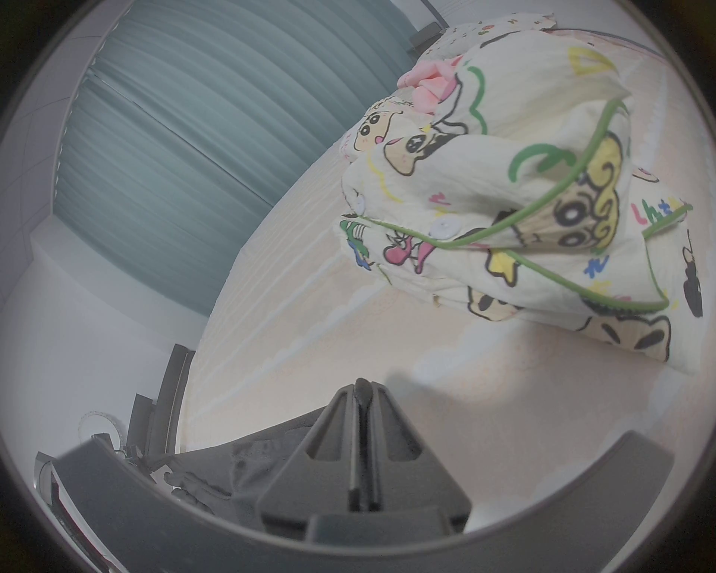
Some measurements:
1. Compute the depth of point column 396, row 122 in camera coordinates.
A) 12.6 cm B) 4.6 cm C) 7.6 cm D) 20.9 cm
A
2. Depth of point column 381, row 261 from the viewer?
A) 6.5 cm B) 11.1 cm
B
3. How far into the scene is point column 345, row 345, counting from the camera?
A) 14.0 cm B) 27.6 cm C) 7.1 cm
A
